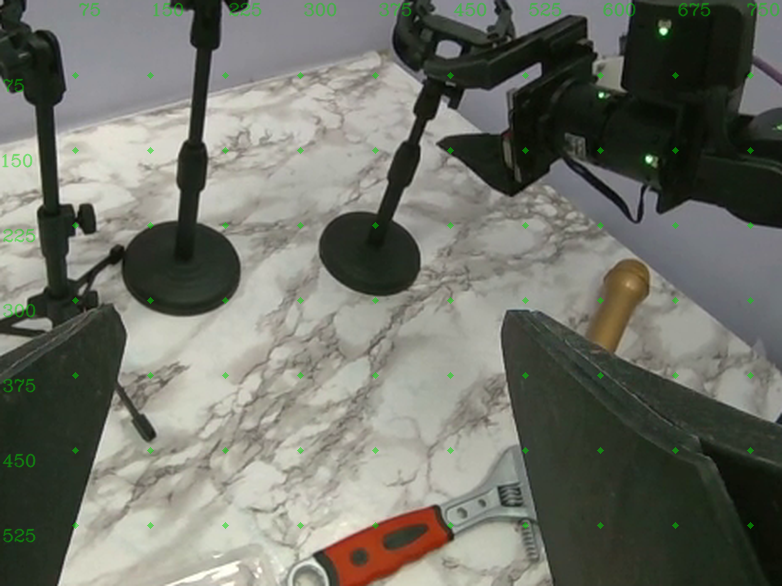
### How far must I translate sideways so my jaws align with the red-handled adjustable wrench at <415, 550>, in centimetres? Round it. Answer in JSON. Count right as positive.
{"right_cm": 6}

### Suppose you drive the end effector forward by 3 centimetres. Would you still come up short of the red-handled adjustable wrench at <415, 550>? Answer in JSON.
{"estimate": true}

